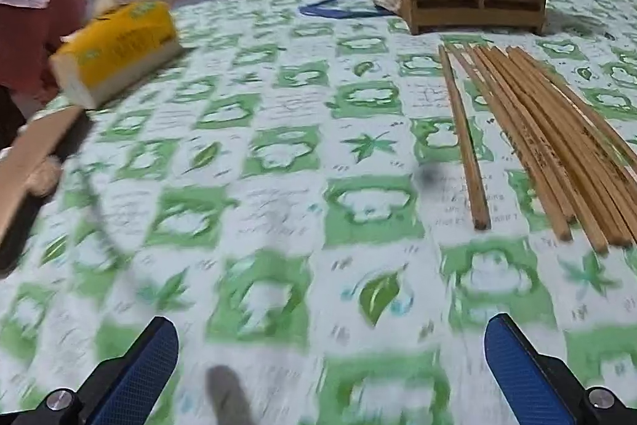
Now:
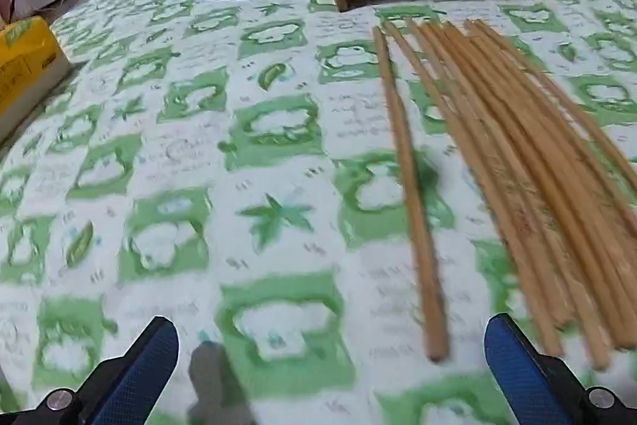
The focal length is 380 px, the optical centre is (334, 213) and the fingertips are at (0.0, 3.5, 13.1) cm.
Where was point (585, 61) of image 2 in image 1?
[598, 80]
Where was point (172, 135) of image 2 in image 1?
[287, 96]
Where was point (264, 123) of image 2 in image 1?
[360, 95]
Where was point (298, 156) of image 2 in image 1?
[385, 114]
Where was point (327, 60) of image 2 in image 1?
[404, 63]
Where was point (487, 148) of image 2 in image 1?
[516, 119]
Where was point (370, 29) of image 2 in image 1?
[436, 47]
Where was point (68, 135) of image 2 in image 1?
[186, 93]
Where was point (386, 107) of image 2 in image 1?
[447, 93]
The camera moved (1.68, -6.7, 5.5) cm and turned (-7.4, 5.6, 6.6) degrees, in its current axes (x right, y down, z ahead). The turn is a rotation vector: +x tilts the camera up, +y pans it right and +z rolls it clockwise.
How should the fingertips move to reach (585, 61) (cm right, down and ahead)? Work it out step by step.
In image 1: (598, 80)
Lens distortion: too large to triangulate
Estimated depth ~ 18.9 cm
Right of the camera ~ 16.1 cm
Down from the camera ~ -9.7 cm
Offset = (right, down, depth) - fingertips = (16.1, -9.7, 18.9) - (0.0, 3.5, 13.1) = (16.1, -13.2, 5.8) cm
Is that point where the fingertips would close? no
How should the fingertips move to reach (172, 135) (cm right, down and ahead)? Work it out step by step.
In image 1: (287, 96)
Lens distortion: large, but it mostly cancels out here
Without the rotation = (287, 96) rotated by (7.4, -5.6, -6.6) degrees = (228, 46)
Shift in y = 46 - 135 = -89 px
Pixels from centre = 46 - 213 = -167 px
Depth = (focal length * move down - pixels from centre * move ahead) / shift = (380 * (-6.7) - (-167) * 5.5) / (-89) = (-2546 - (-918.5)) / (-89) = -1627.5 / (-89) = 18.3 cm
Right of the camera ~ -8.5 cm
Down from the camera ~ -4.1 cm
Offset = (right, down, depth) - fingertips = (-8.5, -4.1, 18.3) - (0.0, 3.5, 13.1) = (-8.5, -7.6, 5.2) cm
Is that point where the fingertips would close? no
